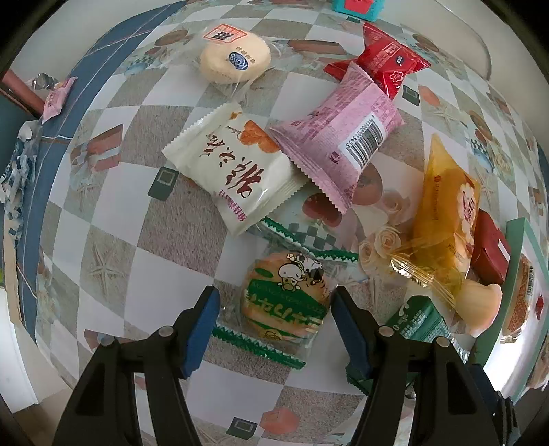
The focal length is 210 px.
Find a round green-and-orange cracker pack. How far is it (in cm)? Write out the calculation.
Location: (284, 305)
Endpoints: (243, 292), (329, 300)
Apparent size = sqrt((329 - 243)**2 + (300 - 292)**2) = 86 px
True size ~ 4.6 cm
Distance = focal length * true size / apparent size = 210 * 4.6 / 86 = 11.2 cm
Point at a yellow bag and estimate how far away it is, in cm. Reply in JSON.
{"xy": [446, 213], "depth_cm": 9.2}
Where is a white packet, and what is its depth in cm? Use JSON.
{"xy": [233, 164], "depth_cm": 11.8}
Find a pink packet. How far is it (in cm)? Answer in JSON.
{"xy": [343, 137], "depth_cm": 10.1}
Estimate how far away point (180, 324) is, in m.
0.076
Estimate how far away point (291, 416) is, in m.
0.117
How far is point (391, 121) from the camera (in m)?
0.110
